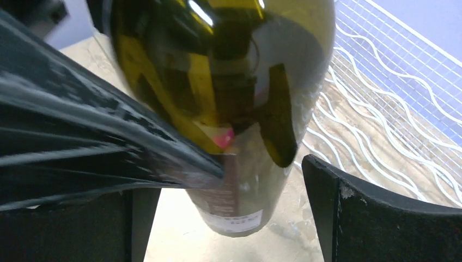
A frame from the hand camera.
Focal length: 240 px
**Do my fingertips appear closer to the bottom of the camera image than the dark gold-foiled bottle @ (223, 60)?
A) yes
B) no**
A

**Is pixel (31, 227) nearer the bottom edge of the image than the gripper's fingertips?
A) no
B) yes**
B

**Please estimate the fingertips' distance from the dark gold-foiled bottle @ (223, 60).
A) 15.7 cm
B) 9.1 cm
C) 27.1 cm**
B

